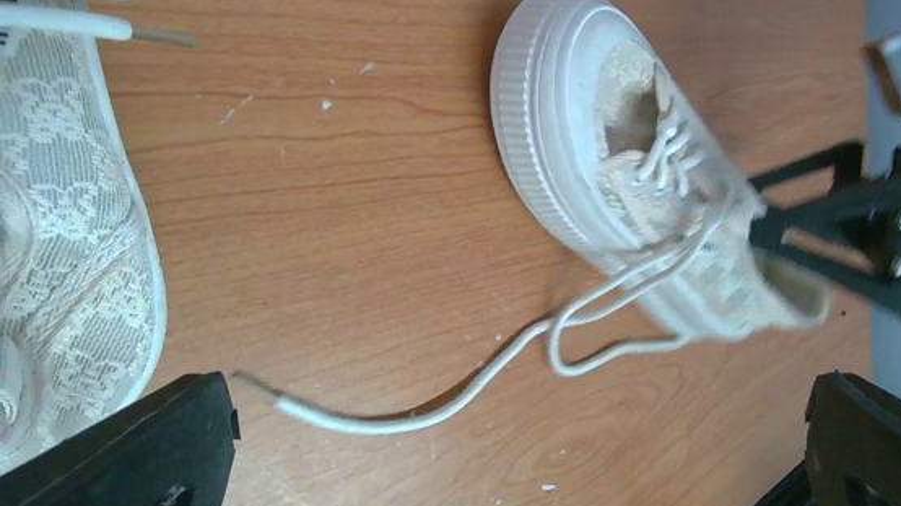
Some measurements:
**Question:** On which side, left or right, of the fingers is the shoe near (612, 158)?
**Answer:** Right.

**Question:** What is the depth gap between the gripper fingertips and the shoe near (612, 158), along the approach direction only?
**Answer:** 197 mm.

